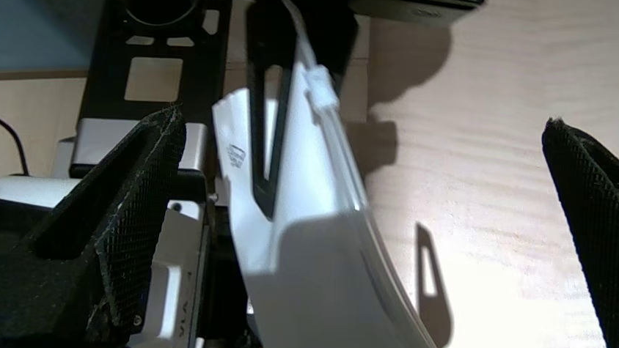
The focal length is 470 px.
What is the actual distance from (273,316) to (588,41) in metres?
0.326

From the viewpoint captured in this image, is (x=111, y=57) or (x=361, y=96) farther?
(x=111, y=57)

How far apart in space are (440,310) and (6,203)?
25.4cm

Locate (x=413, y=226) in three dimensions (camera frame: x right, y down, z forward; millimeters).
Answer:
(72, 35, 327)

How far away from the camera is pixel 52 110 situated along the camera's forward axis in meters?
1.290

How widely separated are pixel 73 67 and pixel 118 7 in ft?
2.757

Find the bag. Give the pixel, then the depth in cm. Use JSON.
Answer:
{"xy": [309, 258], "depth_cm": 14.2}

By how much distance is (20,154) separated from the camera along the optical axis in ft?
4.091

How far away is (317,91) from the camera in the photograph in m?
0.129

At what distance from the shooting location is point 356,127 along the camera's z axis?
355mm

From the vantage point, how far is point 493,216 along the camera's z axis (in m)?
0.321

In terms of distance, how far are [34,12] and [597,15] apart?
107.2cm

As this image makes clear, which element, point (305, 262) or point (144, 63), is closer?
point (305, 262)

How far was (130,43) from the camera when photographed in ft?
1.793

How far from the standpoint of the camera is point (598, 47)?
0.344m

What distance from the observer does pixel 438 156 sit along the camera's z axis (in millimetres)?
337

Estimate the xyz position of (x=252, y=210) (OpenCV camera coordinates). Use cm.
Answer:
(-2.0, 1.3, 17.0)

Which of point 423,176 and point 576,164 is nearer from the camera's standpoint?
point 576,164
